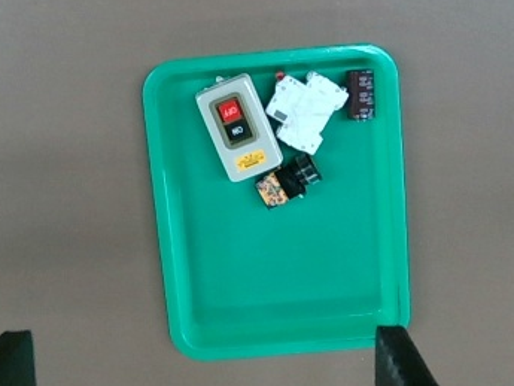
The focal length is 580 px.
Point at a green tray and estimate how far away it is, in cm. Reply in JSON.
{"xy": [277, 331], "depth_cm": 64.6}
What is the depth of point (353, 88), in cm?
59.4
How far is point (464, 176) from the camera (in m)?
0.632
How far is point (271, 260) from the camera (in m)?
0.646
